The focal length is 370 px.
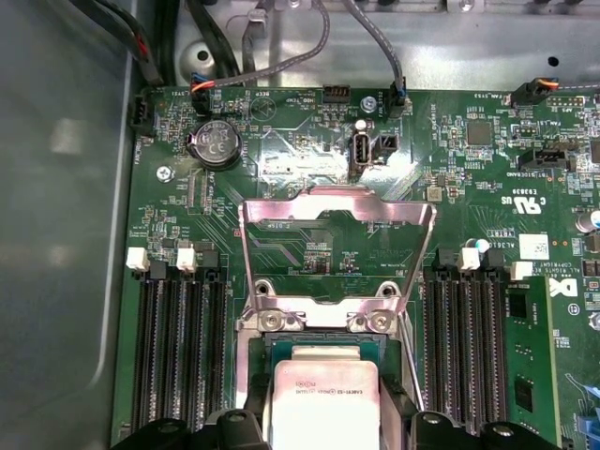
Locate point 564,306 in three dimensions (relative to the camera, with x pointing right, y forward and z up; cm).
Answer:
(11.8, 16.3, -3.4)

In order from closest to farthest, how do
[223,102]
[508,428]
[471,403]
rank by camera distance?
1. [508,428]
2. [471,403]
3. [223,102]

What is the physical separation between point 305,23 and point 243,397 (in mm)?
187

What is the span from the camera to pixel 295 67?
0.194 meters

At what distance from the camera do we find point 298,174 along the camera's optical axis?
17.2 cm

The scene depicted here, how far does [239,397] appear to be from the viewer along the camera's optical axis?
156 mm

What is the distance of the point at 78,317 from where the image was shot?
0.454ft

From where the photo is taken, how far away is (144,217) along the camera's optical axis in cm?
16.9

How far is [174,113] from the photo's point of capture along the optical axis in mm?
176

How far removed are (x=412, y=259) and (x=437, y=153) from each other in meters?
0.051

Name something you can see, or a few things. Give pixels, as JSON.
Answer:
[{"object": "cover", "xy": [328, 200]}]

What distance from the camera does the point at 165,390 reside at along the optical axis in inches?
6.16

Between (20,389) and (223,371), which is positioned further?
(223,371)

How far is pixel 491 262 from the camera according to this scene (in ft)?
0.486

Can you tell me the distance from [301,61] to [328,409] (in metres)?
0.166

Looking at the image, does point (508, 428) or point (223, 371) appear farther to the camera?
point (223, 371)

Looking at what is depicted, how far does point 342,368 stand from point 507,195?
0.108 m

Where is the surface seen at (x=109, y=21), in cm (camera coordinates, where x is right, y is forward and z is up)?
(-6.7, 13.0, 7.4)
